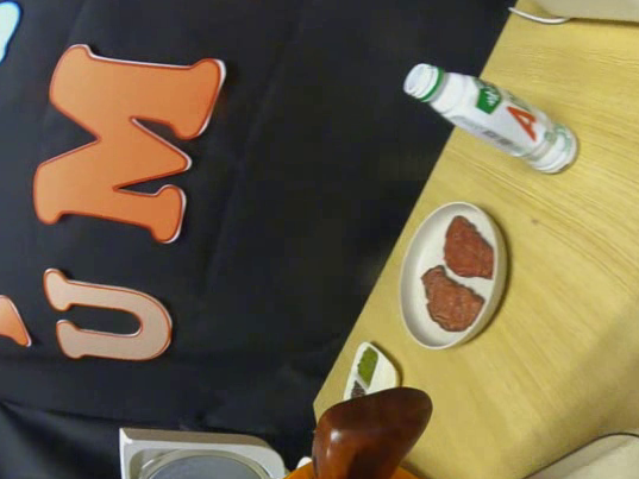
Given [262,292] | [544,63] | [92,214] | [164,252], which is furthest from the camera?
[262,292]

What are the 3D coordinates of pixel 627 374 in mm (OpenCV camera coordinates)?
(256, 116, 222)

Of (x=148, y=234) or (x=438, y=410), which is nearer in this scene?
(x=438, y=410)

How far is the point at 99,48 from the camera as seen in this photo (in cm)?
48.6

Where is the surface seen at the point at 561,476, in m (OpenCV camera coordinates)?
(0.212, 0.227, 0.223)

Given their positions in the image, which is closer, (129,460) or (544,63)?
(129,460)

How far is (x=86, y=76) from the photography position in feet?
1.662

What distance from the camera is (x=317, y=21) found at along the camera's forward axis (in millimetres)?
532

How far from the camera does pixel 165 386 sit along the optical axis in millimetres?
921

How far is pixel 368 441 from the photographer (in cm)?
8.5

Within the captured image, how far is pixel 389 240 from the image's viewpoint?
783mm

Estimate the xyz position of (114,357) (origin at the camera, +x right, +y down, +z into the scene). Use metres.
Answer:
(-0.533, 0.319, 0.840)

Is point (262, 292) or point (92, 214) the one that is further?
point (262, 292)

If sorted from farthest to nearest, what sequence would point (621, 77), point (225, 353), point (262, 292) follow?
point (225, 353), point (262, 292), point (621, 77)

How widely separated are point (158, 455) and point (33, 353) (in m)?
0.717

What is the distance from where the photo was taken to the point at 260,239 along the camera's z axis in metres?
0.738

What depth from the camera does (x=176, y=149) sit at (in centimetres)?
61.2

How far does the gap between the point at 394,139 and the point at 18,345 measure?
107.7cm

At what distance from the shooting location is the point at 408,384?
21.43 inches

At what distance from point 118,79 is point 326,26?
0.349 meters

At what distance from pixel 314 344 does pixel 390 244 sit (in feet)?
1.161

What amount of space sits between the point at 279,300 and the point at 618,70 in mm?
776

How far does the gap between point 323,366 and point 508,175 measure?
77.3 centimetres
